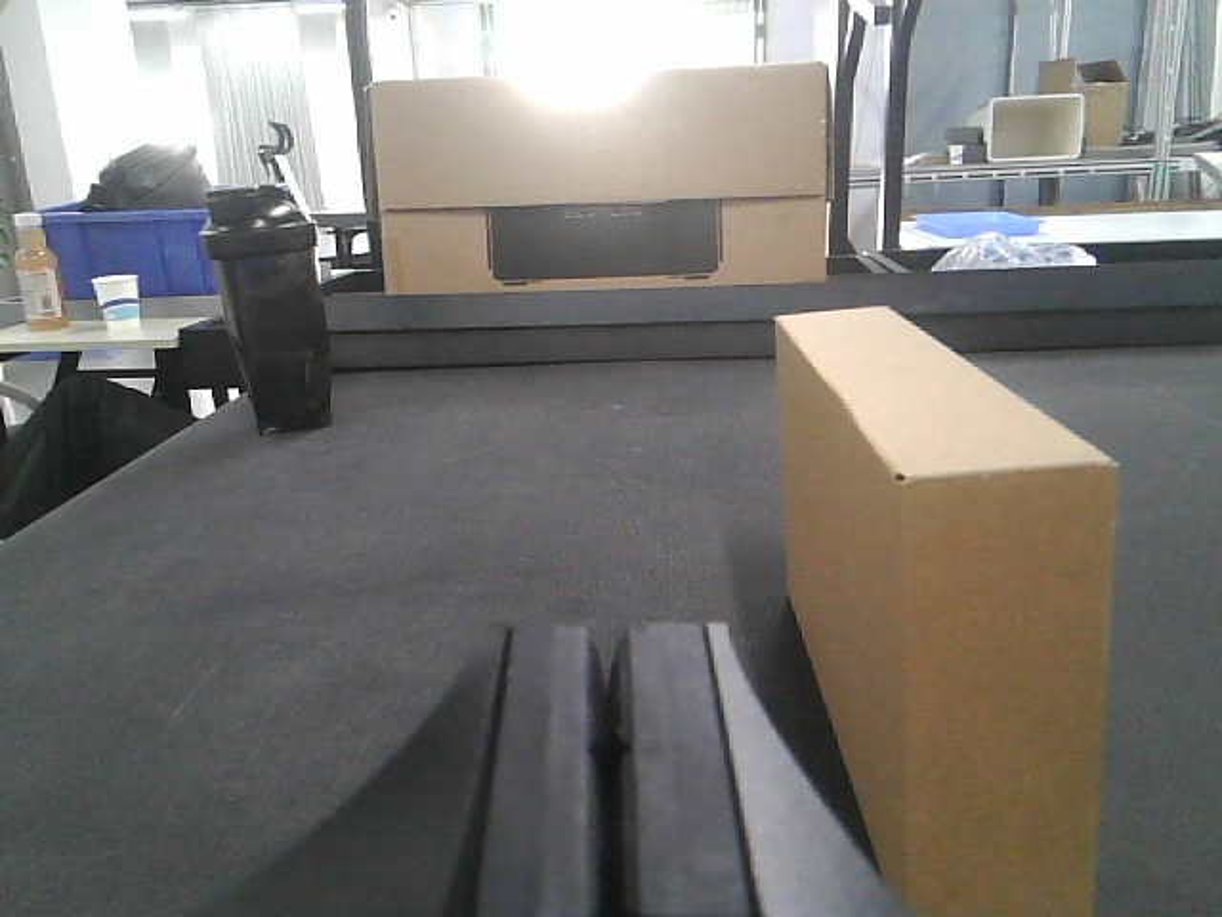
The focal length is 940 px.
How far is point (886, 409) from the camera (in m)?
0.29
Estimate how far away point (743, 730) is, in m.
0.09
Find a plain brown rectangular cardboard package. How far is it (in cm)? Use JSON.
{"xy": [946, 612], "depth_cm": 24.2}
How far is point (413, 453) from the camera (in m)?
0.74
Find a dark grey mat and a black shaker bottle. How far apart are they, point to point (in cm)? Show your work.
Dark grey mat: pixel (289, 612), depth ≈ 49.5 cm
Black shaker bottle: pixel (270, 308), depth ≈ 76.6 cm
Difference across the image ≈ 21.5 cm
Depth difference = 76.6 - 49.5 = 27.1 cm
Distance = √(difference across the image² + depth difference²) = √(21.5² + 27.1²) = 34.6 cm
